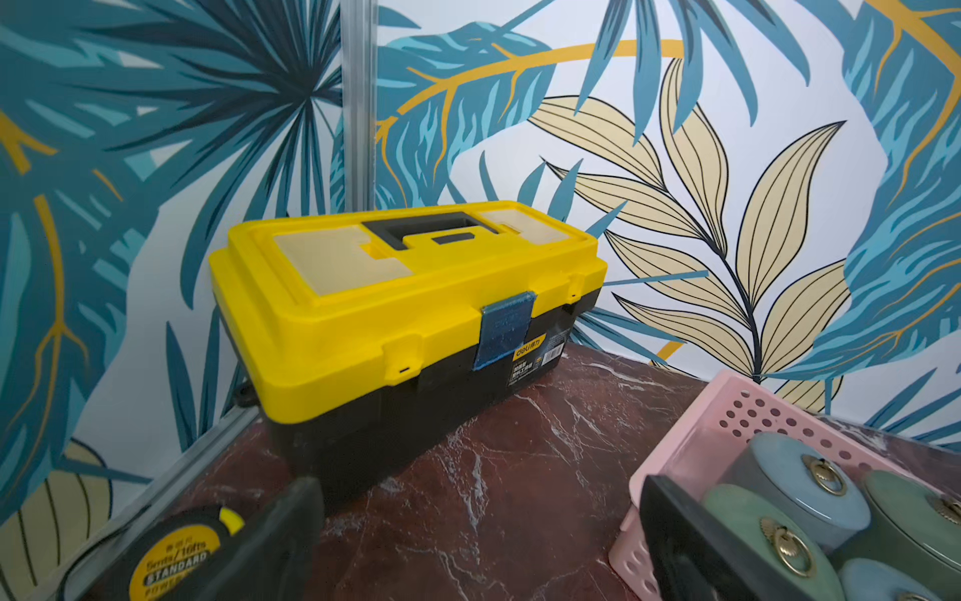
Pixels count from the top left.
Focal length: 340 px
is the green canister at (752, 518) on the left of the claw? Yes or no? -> no
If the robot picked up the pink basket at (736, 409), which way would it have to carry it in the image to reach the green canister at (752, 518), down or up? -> down
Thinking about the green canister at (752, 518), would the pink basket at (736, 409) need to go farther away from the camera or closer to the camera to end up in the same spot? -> closer
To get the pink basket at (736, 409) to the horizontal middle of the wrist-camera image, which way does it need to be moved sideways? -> left
